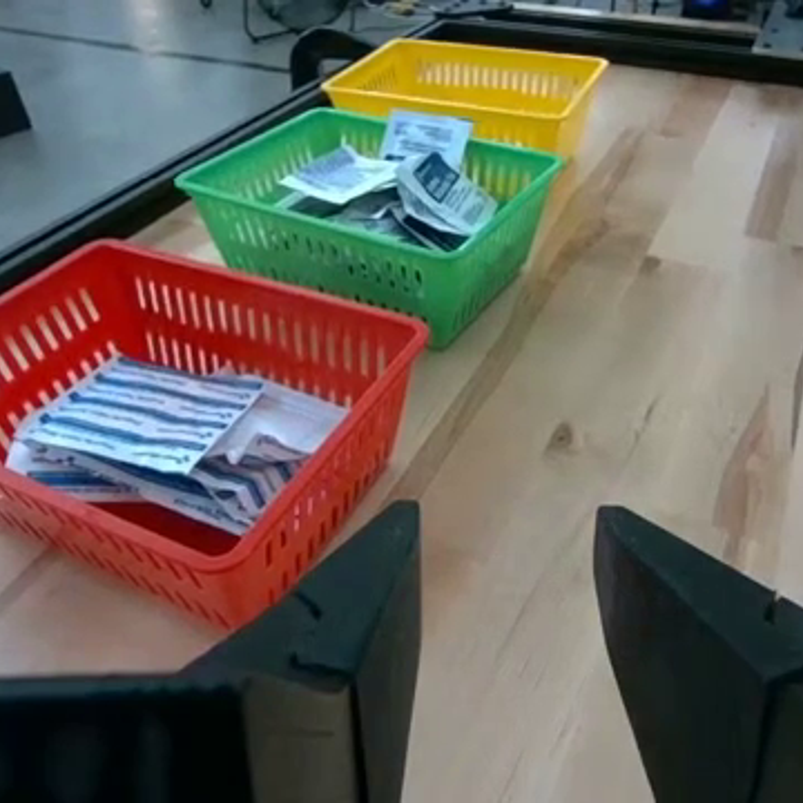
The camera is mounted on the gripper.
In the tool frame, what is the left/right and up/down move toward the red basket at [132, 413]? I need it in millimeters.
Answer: It's 118mm left and 30mm down.
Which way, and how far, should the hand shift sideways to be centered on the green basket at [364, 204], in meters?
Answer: My estimate is 0.05m left.
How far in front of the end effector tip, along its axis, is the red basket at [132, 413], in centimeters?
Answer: Looks like 13cm.
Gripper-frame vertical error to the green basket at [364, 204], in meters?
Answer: The gripper should go 0.03m up.
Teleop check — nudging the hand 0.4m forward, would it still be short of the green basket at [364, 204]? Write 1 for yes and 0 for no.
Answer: 0
